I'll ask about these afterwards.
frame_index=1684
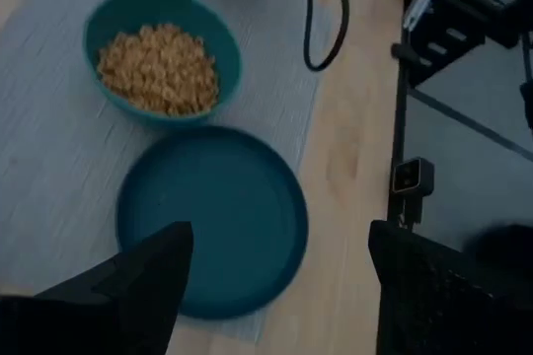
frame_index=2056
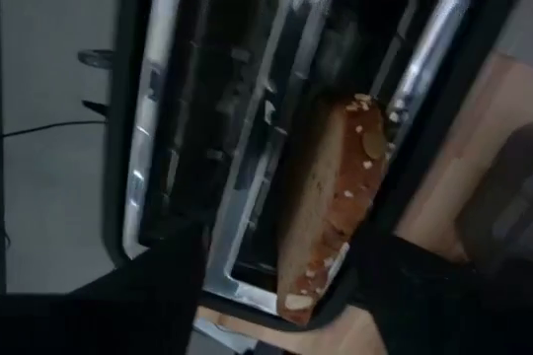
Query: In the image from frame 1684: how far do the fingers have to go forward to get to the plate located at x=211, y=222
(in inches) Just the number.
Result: 8.3
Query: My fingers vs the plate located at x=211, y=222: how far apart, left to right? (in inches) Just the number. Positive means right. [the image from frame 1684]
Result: -2.3
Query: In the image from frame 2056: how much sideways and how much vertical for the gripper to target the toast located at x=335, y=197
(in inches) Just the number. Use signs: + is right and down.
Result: 0.5, -0.7
